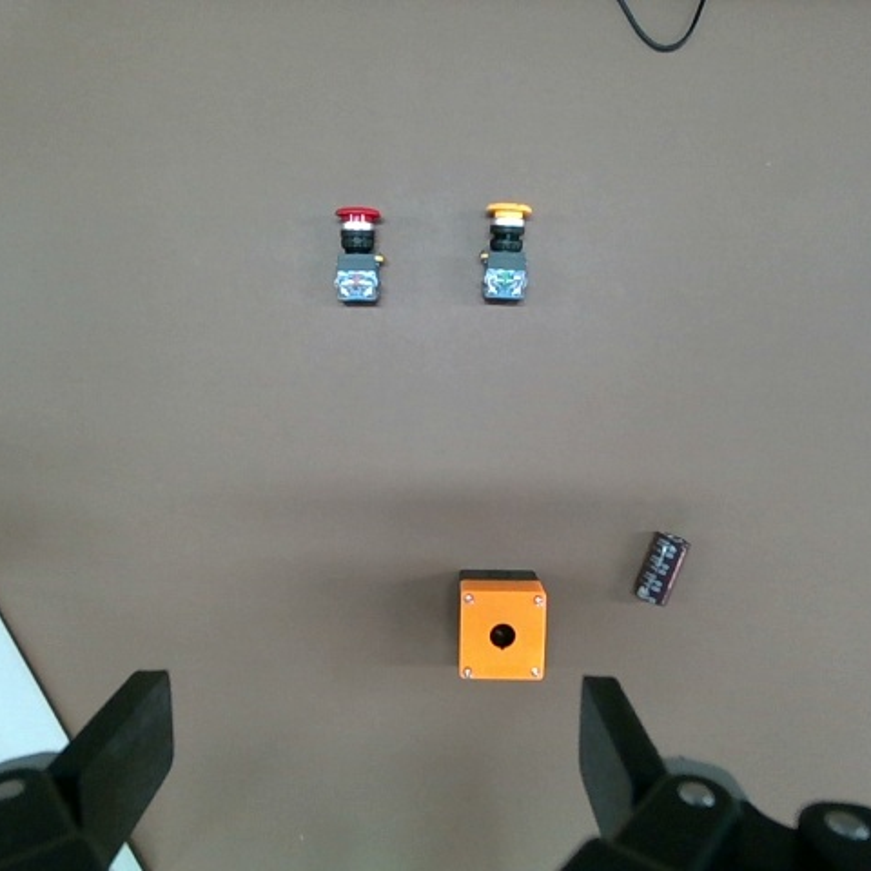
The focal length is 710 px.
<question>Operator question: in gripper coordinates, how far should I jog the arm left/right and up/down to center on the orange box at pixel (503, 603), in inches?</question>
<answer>3.1 right and 5.1 down</answer>
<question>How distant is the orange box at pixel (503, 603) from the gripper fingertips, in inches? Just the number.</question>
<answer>17.6</answer>
